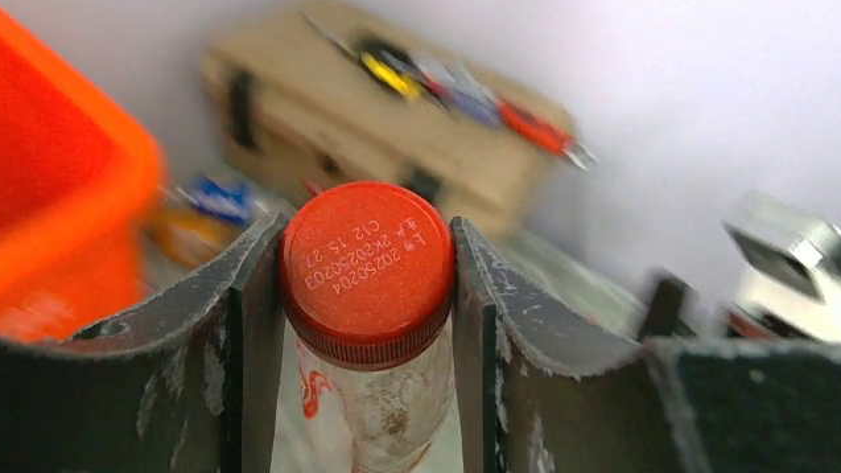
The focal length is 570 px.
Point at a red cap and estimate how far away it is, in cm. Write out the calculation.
Pixel: (366, 264)
Edge pixels: (367, 181), (367, 370)
Apparent size = 370 - 181 = 189 px
Actual size ~ 4.2 cm
Distance = focal length * actual size / apparent size = 570 * 4.2 / 189 = 12.7 cm
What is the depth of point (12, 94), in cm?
42.1
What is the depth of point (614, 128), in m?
0.720
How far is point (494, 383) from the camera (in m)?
0.082
